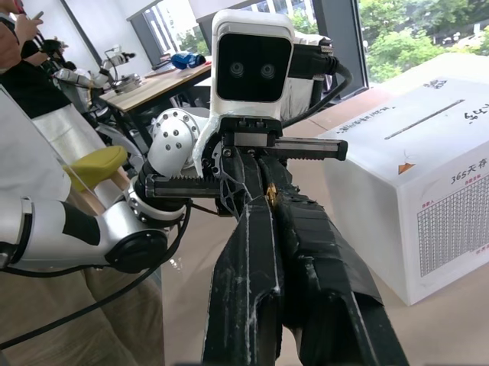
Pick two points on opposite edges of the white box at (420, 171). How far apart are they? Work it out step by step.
Real span ≈ 18.4 cm
Endpoints: (387, 103), (469, 271)
Span in pixels = √((469 − 387)² + (271 − 103)²) = 187 px
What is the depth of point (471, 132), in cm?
24.1
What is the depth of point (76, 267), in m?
0.329
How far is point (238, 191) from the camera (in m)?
0.119
